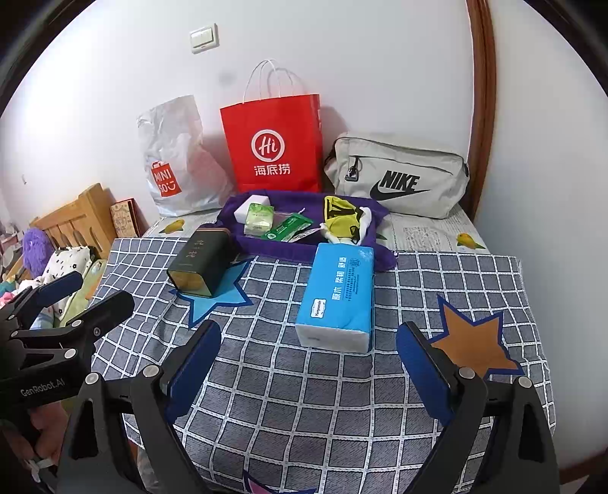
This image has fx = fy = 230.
Question: Now find how far the blue tissue pack at pixel [338, 294] is from the purple pouch at pixel [262, 249]. Use a full sentence.
Answer: The 3D distance between the purple pouch at pixel [262, 249] and the blue tissue pack at pixel [338, 294] comes to 19.8 centimeters.

Question: Which is farther out, the blue tissue pack at pixel [338, 294] or the spot at pixel [312, 162]? Use a full sentence.
Answer: Comparing how far the blue tissue pack at pixel [338, 294] and the spot at pixel [312, 162] are from the camera, the farther is the spot at pixel [312, 162].

Question: Quick one: the spot at pixel [211, 108] or the checked cloth at pixel [304, 418], which is farther out from the camera? Use a full sentence.
Answer: For the checked cloth at pixel [304, 418] versus the spot at pixel [211, 108], the deeper object is the spot at pixel [211, 108].

Question: Compute the depth of the purple pouch at pixel [262, 249] in camera coordinates. Use a full sentence.
Answer: Seen from the camera, the purple pouch at pixel [262, 249] lies at a depth of 42.9 centimeters.

Question: How much distance separates the camera from the spot at pixel [233, 113]? Use a full sentence.
Answer: The distance from the camera to the spot at pixel [233, 113] is 47.0 centimeters.

Question: Check: the spot at pixel [125, 149] nearer than 40 centimeters to camera?
Answer: No.

